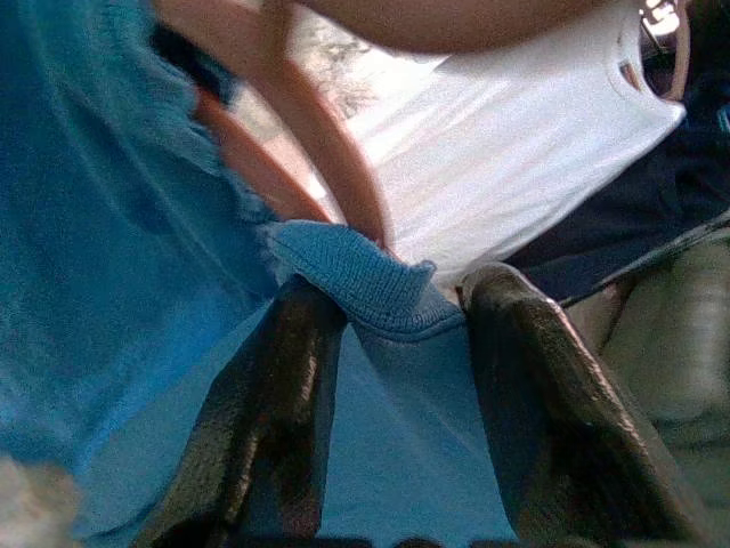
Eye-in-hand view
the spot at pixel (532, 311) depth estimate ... 70 millimeters
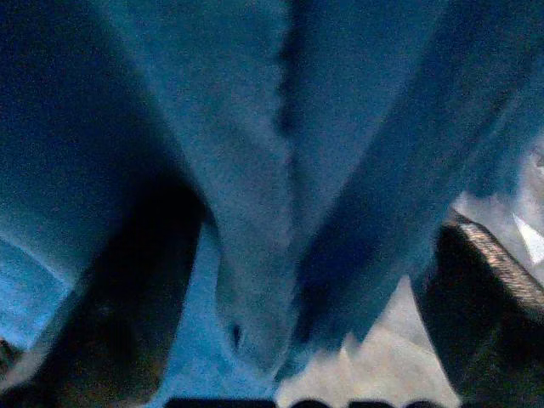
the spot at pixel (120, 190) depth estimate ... 76 millimeters
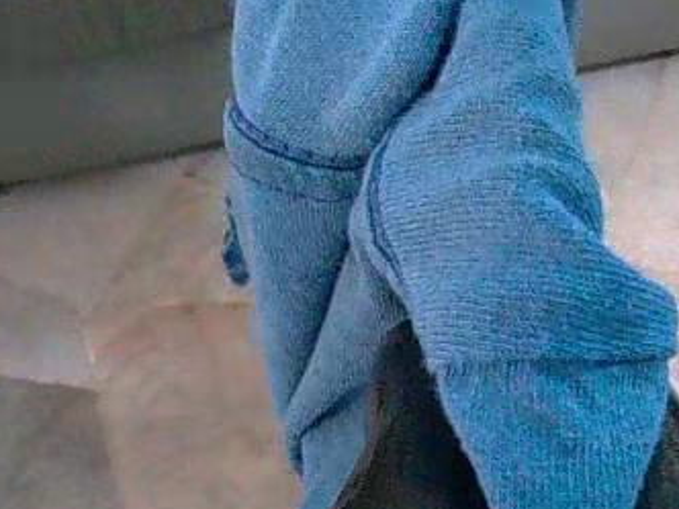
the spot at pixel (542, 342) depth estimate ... 61 millimeters
